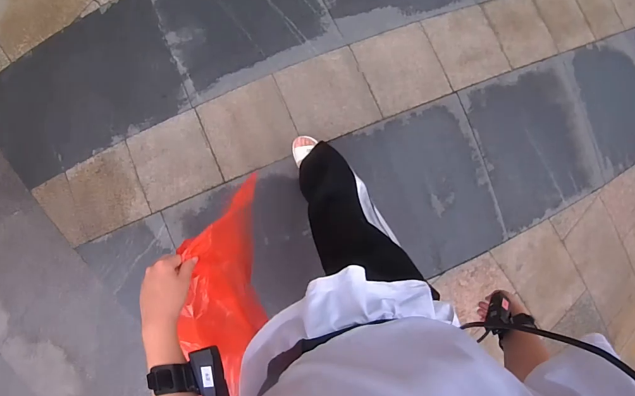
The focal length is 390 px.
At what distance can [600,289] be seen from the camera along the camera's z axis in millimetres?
1530

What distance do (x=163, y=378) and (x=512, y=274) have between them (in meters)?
1.451

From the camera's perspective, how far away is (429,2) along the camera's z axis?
1.394m

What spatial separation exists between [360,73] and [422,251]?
0.694 m

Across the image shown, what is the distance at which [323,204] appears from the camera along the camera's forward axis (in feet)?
3.368

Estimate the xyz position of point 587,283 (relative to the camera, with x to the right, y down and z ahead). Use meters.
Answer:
(1.331, 0.385, 1.531)

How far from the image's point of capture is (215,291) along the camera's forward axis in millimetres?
606

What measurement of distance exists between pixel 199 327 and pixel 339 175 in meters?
0.641

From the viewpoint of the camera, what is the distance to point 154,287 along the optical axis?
1.461 feet

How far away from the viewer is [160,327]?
42.2 centimetres

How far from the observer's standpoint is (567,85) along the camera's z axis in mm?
1501

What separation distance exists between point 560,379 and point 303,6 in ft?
4.767

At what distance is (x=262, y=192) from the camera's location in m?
1.359

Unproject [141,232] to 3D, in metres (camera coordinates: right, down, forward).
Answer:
(-0.685, 0.132, 1.409)

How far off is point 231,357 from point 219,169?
0.860 meters

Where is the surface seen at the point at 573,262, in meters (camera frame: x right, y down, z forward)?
(1.200, 0.275, 1.507)

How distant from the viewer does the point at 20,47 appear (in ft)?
4.340

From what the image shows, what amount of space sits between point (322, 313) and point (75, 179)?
1397mm
